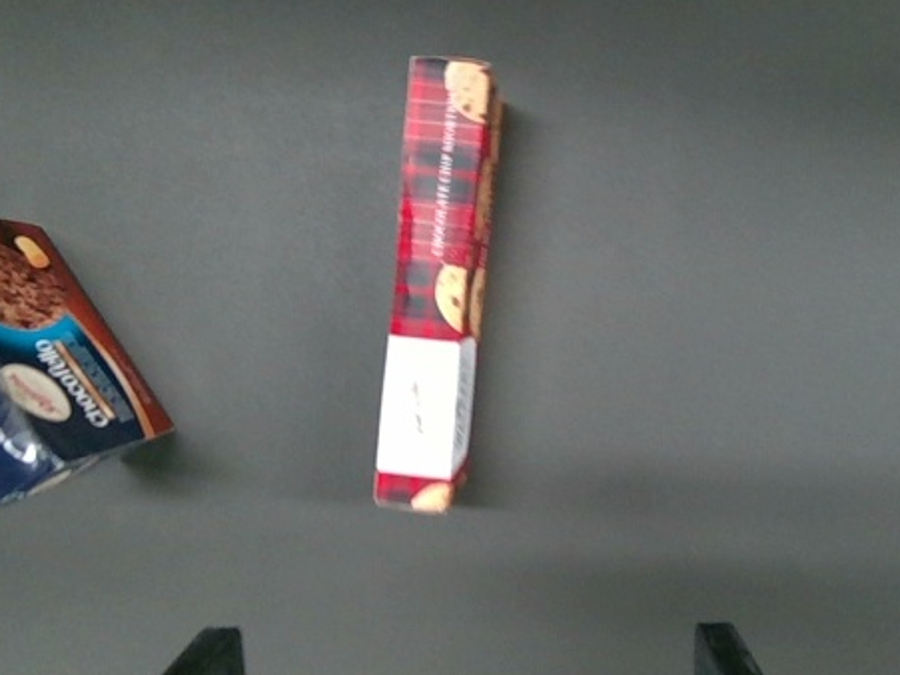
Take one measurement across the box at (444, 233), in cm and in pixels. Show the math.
Real span ≈ 23.1 cm
Edges: (421, 511), (459, 59)
Span in pixels = √((459 - 421)² + (511 - 59)²) = 454 px
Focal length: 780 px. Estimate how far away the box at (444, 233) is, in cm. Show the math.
Distance = focal length · real span / span in pixels = 780 · 23.1 / 454 = 39.7 cm
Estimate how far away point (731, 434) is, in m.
0.48
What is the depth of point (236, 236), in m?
0.47
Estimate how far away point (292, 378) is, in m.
0.48
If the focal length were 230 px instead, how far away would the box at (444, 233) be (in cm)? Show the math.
Distance = focal length · real span / span in pixels = 230 · 23.1 / 454 = 11.7 cm
